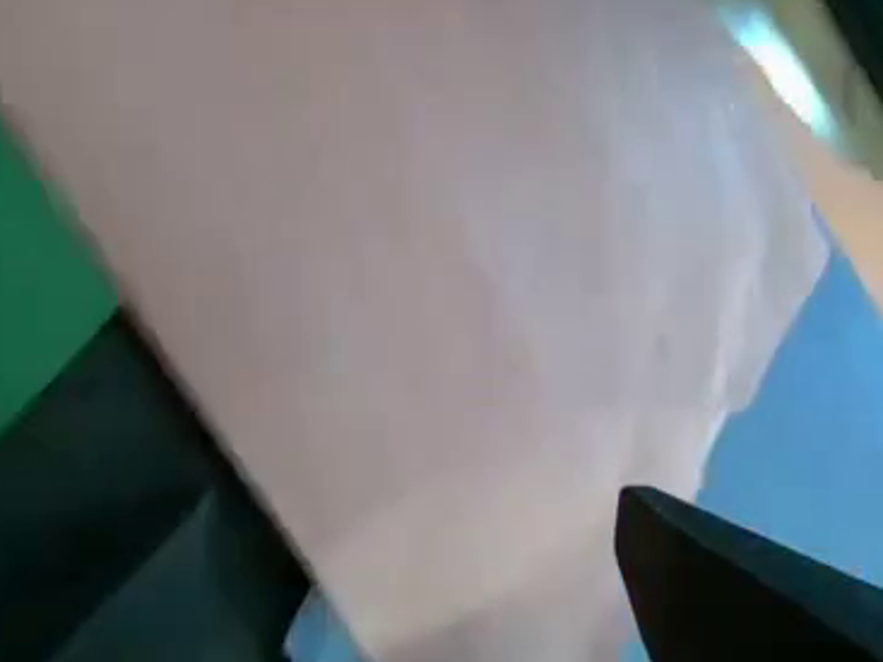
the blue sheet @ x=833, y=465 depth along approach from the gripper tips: 0.118 m
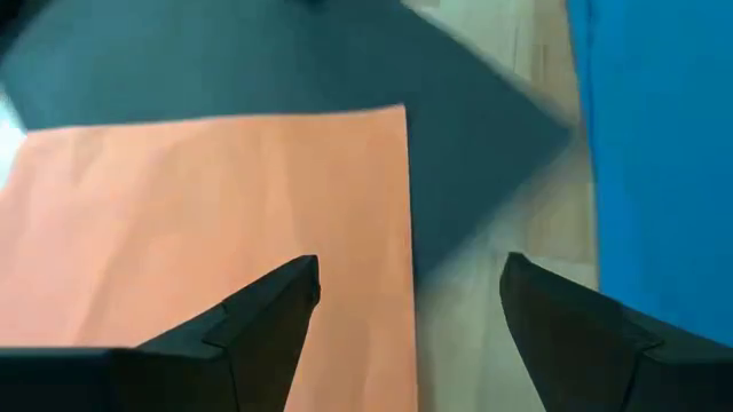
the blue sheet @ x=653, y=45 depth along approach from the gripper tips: 0.131 m
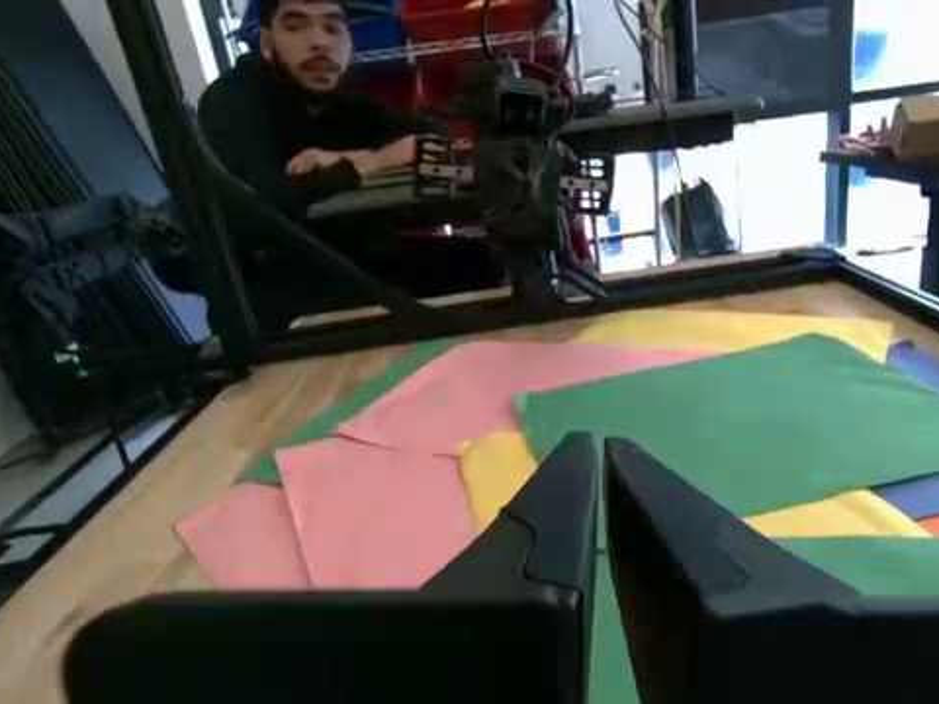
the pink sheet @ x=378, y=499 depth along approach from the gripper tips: 0.279 m
